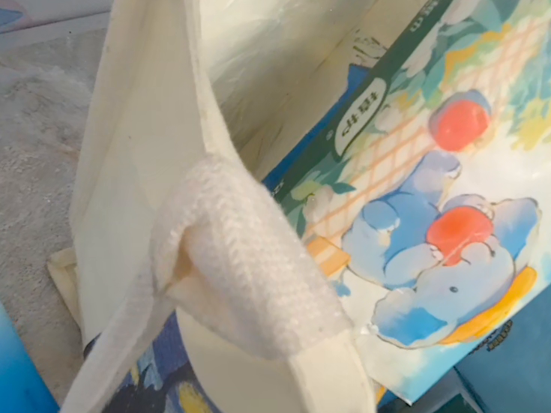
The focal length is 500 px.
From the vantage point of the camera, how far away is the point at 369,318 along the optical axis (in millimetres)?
175

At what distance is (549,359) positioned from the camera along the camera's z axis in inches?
10.37

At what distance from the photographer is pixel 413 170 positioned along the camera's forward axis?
158 millimetres

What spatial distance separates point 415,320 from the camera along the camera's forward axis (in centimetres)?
17.6

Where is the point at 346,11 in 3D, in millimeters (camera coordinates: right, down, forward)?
(31, -83, 227)

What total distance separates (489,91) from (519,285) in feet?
0.201

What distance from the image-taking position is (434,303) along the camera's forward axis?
0.173 m

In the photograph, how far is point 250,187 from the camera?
0.093 m

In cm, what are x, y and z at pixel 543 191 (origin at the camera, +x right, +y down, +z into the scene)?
(7.9, -0.5, 15.7)

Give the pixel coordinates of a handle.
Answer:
(233,257)

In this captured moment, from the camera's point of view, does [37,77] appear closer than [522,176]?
No

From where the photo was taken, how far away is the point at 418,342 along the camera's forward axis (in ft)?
0.587

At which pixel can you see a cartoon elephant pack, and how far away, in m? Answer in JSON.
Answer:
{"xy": [491, 163], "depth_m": 0.155}

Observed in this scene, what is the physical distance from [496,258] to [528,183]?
0.080ft

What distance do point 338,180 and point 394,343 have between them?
0.189 ft

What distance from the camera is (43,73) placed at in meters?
0.385
